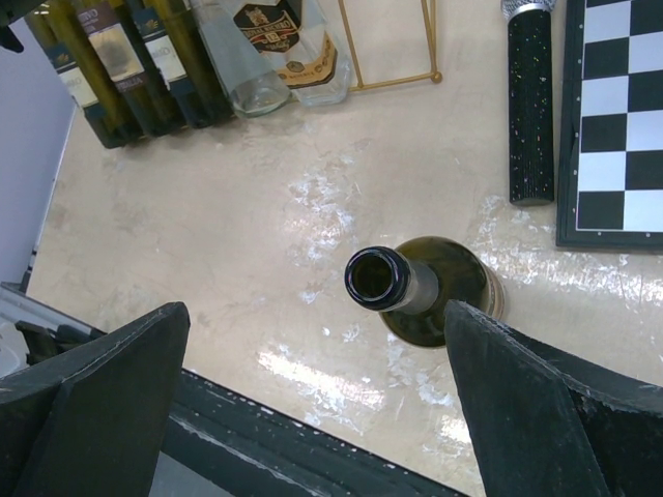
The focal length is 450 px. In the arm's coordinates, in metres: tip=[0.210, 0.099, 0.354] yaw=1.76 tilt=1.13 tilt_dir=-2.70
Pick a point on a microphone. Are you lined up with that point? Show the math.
Microphone: at (532, 36)
Where the gripper would land if it went straight down: (428, 351)
Error right in the picture ≈ 0.088 m
Error up in the picture ≈ 0.297 m
Picture right, in the arm's axes = (cos(yaw), sin(yaw)) = (cos(1.76), sin(1.76)) = (-0.188, 0.982)
Picture up, in the arm's axes = (-sin(yaw), cos(yaw)) = (-0.982, -0.188)
Move = error right * picture right + error up * picture up = 0.088 * (-0.188, 0.982) + 0.297 * (-0.982, -0.188) = (-0.308, 0.031) m
New position = tip + move = (0.210, 0.099) + (-0.308, 0.031) = (-0.098, 0.130) m
Length of the move = sqrt((-0.308)^2 + 0.031^2) = 0.310 m
Lined up (within 0.02 m)? 0.310 >= 0.02, so no
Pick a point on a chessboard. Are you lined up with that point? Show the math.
Chessboard: at (655, 75)
Where the gripper would land if it went straight down: (428, 351)
Error right in the picture ≈ 0.179 m
Error up in the picture ≈ 0.239 m
Picture right, in the arm's axes = (cos(yaw), sin(yaw)) = (cos(1.76), sin(1.76)) = (-0.188, 0.982)
Picture up, in the arm's axes = (-sin(yaw), cos(yaw)) = (-0.982, -0.188)
Move = error right * picture right + error up * picture up = 0.179 * (-0.188, 0.982) + 0.239 * (-0.982, -0.188) = (-0.268, 0.131) m
New position = tip + move = (0.210, 0.099) + (-0.268, 0.131) = (-0.058, 0.230) m
Length of the move = sqrt((-0.268)^2 + 0.131^2) = 0.298 m
Lined up (within 0.02 m)? 0.298 >= 0.02, so no
